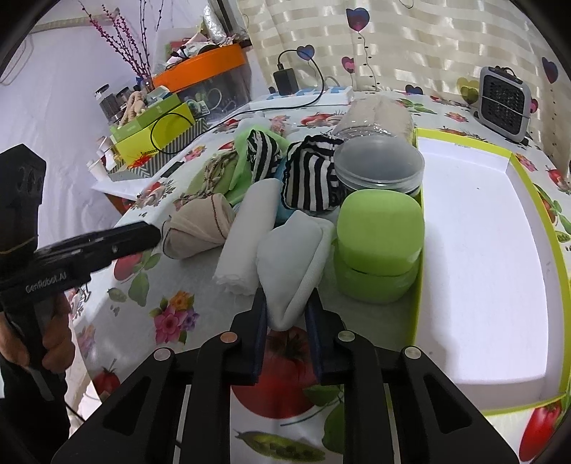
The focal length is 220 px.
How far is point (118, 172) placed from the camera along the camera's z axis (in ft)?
1.561

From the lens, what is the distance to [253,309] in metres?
0.097

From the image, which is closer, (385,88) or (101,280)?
(101,280)

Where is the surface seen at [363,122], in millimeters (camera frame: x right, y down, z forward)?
(74, -108, 173)

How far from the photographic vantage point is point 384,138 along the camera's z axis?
15.3 centimetres

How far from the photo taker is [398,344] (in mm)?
114

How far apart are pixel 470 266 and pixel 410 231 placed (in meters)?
0.091

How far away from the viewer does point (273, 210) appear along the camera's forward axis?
0.583ft

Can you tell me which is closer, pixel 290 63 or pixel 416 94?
pixel 416 94

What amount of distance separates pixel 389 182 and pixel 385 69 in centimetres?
48.5

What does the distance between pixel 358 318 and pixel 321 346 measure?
0.069m

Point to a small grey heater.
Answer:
(503,96)

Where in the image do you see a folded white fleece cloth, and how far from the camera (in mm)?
[296,261], 117 mm

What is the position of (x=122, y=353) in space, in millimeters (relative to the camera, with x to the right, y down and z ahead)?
(-161, 114, 153)

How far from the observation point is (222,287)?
0.585ft

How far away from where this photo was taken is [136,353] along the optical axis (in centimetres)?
15.1

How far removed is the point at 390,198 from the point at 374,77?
0.513 metres

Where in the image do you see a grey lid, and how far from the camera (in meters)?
[378, 164], 0.137 meters

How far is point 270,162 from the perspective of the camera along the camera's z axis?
7.89 inches

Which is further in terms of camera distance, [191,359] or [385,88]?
[385,88]

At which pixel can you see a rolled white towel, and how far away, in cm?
(250, 236), 16.5 cm

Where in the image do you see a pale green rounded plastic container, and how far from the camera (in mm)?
[378, 243], 98 mm
